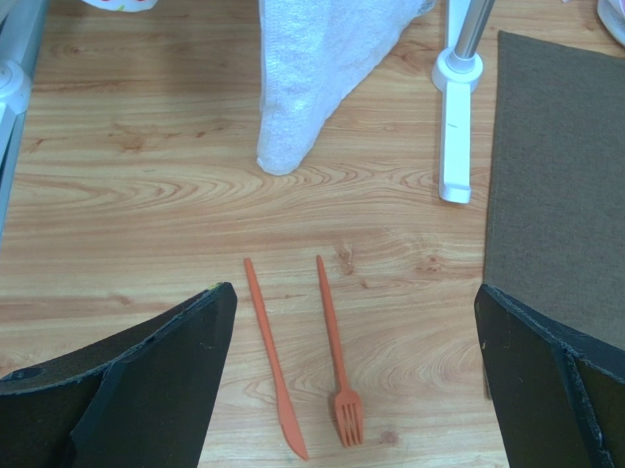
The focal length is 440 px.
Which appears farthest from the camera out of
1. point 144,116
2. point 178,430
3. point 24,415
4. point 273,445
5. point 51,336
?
point 144,116

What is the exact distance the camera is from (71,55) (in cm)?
51.8

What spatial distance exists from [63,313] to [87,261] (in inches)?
2.00

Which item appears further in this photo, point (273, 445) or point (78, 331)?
point (78, 331)

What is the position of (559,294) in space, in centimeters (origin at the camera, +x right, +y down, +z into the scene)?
(26.1, 6.4, 43.2)

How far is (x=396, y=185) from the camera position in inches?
18.61

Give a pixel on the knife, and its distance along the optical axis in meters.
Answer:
[271, 356], 0.399 meters

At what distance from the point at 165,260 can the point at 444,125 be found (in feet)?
1.088

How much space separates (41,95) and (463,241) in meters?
0.480

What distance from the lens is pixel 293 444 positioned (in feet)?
1.222

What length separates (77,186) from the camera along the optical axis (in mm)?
458

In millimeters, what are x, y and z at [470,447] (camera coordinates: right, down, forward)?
(144, 194, 376)

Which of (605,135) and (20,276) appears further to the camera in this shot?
(605,135)

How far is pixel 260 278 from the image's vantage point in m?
0.429

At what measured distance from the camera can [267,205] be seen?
458mm

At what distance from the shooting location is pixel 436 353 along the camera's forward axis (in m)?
0.407

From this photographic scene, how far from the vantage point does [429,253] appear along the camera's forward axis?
0.445 m

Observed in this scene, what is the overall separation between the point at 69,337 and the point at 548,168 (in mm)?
529
